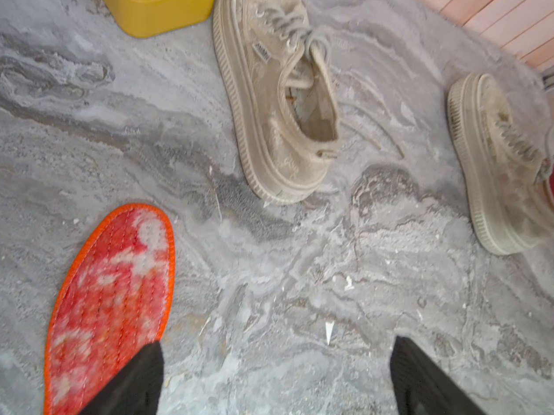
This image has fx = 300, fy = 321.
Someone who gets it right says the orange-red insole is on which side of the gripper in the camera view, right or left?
Left.
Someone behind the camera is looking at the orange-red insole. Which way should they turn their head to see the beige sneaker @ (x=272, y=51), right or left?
Right.
